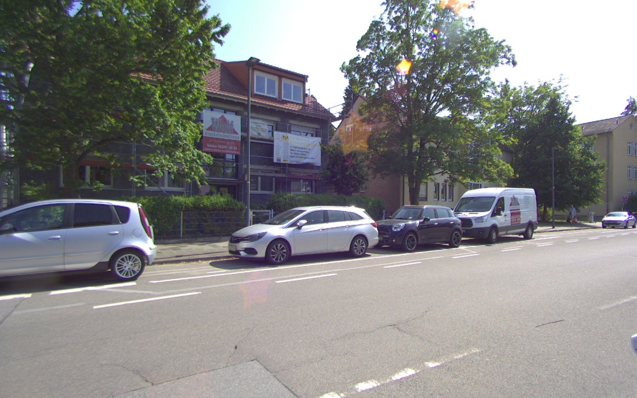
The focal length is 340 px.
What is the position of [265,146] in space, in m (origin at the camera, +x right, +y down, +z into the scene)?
(-3.16, -3.04, 20.21)

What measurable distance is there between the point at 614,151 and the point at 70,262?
6717cm

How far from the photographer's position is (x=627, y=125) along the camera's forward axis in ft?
174

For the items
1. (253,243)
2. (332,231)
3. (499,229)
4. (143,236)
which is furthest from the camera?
(499,229)

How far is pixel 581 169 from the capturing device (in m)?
32.3

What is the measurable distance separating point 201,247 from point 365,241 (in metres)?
5.09

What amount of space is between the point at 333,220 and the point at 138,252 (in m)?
4.94

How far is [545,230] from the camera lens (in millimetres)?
20164

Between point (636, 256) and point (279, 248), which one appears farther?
point (636, 256)

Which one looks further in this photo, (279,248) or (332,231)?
(332,231)

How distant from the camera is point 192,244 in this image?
10862 millimetres

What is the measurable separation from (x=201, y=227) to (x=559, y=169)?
3592 cm

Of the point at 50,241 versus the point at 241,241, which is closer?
the point at 50,241

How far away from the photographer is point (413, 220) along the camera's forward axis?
11.6 metres

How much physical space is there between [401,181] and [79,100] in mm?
22875

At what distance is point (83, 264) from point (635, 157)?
2893 inches

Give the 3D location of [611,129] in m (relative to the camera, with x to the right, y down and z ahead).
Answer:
(44.00, -10.08, 50.55)

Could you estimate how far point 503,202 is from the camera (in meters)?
15.4

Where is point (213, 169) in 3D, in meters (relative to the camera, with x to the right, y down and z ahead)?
(-6.60, -1.82, 21.25)

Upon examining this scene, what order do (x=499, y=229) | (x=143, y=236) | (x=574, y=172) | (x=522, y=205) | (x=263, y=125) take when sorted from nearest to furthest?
(x=143, y=236), (x=499, y=229), (x=522, y=205), (x=263, y=125), (x=574, y=172)

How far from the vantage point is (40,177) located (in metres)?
14.1

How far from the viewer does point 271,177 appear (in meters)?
20.8

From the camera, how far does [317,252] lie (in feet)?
33.7
